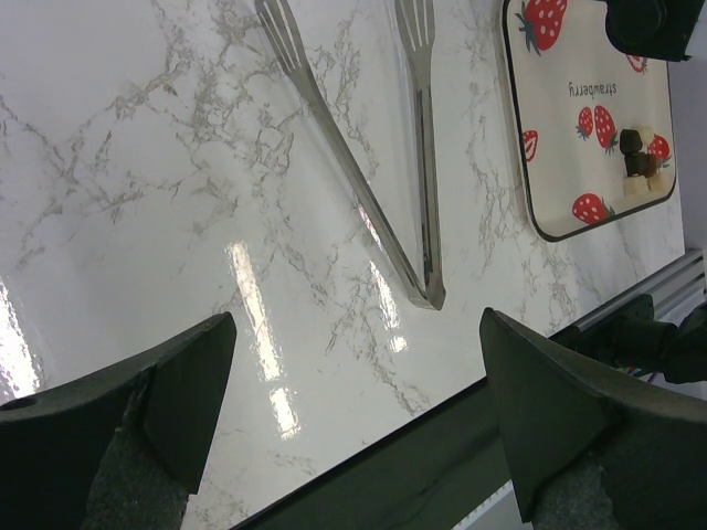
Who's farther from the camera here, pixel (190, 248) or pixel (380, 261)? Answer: pixel (380, 261)
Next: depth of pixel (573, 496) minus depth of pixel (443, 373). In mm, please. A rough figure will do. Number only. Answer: -322
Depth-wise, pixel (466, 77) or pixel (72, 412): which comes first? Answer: pixel (72, 412)
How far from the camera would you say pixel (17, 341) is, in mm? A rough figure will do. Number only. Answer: 234
